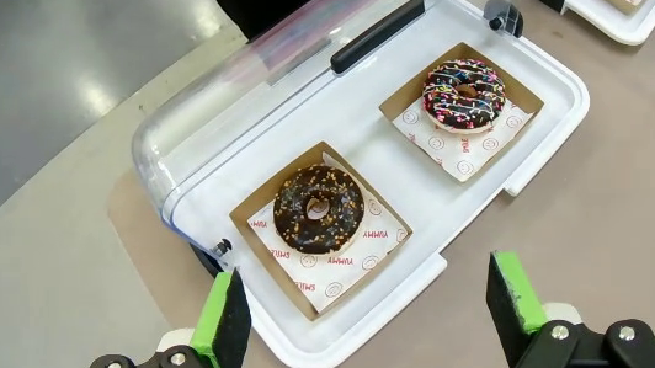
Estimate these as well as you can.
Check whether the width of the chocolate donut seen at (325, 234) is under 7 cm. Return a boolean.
false

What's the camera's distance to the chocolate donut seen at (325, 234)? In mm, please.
approximately 425 mm

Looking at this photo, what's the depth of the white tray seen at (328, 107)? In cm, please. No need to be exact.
approximately 53 cm

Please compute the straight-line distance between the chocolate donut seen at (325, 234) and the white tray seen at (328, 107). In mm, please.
approximately 167 mm

